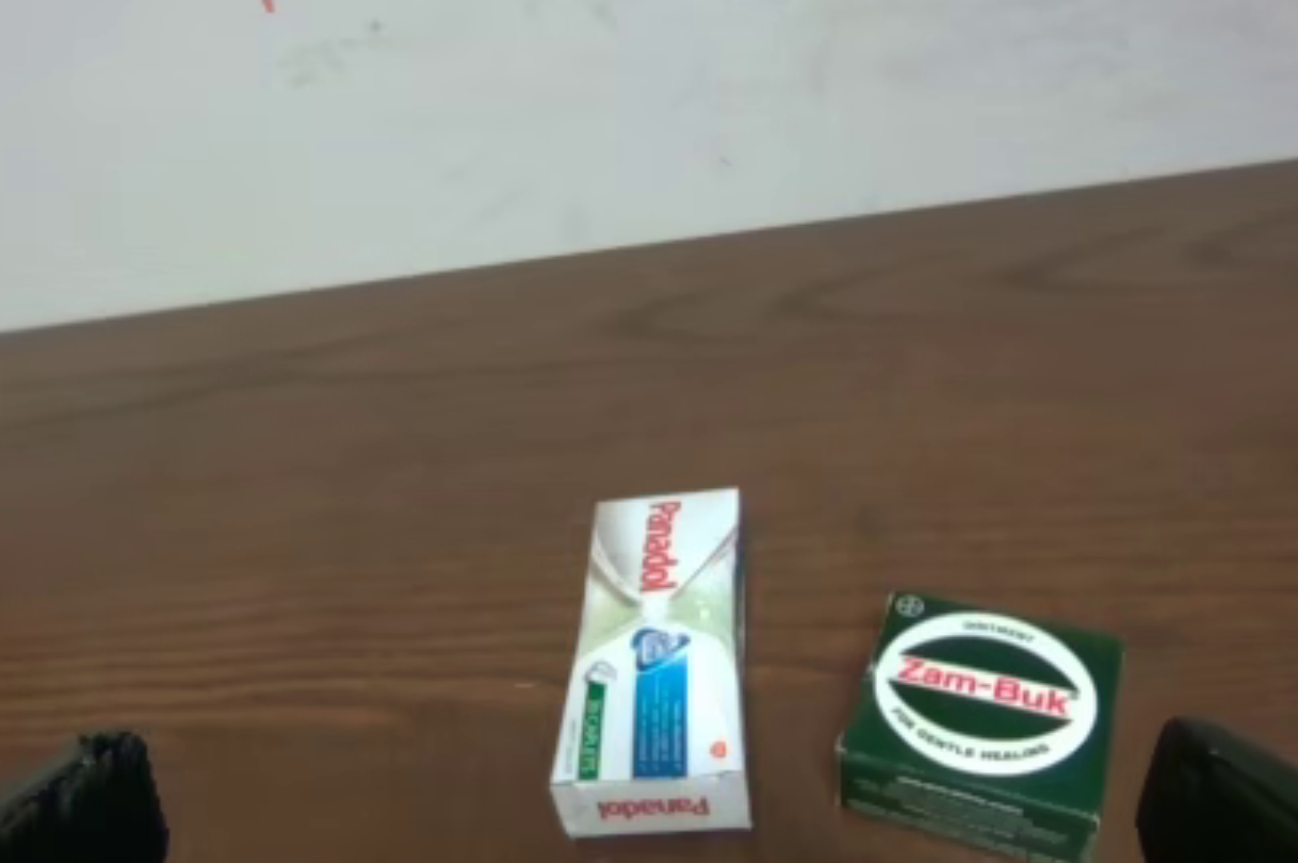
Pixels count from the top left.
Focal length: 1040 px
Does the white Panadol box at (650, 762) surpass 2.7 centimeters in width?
yes

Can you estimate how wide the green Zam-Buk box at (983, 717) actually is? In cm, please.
About 6.1 centimeters.

